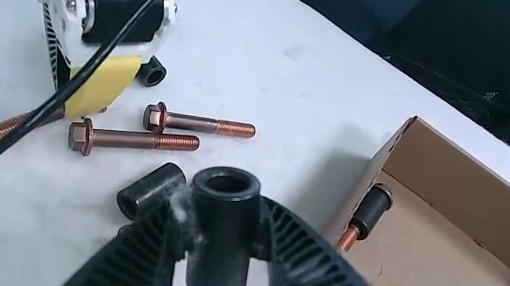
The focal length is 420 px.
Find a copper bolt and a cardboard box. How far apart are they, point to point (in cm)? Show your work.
Copper bolt: at (157, 119), depth ≈ 24.7 cm
Cardboard box: at (446, 257), depth ≈ 27.2 cm
Gap across the image ≈ 20.1 cm
Depth gap = 27.2 - 24.7 = 2.5 cm
Distance = √(gap across the image² + depth gap²) = √(20.1² + 2.5²) = 20.3 cm
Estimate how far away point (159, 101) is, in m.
0.25
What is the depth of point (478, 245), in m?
0.29
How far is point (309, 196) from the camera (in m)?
0.27
